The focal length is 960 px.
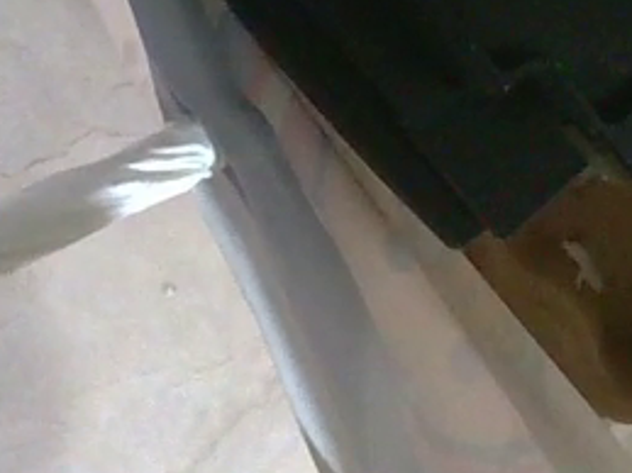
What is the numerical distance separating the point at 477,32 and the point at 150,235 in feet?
0.811

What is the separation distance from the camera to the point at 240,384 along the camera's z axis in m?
0.339

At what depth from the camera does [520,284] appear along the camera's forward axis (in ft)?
0.949

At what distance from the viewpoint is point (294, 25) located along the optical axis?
0.421ft

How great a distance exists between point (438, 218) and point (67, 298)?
230 mm

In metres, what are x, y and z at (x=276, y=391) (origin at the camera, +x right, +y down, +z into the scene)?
(-0.013, 0.055, 0.338)

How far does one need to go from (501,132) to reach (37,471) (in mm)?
273

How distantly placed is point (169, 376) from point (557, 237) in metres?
0.143

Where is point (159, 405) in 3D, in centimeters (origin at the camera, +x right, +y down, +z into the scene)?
(-5.5, 6.0, 34.2)

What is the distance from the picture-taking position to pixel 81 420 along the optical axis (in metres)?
0.344

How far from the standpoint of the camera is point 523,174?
0.415 ft

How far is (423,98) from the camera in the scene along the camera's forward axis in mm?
120

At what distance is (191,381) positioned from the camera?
1.116 ft

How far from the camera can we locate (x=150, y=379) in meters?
0.341

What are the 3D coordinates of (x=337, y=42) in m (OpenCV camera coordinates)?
(0.003, -0.024, 0.119)

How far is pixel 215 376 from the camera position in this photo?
34.0 cm

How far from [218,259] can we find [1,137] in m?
0.086
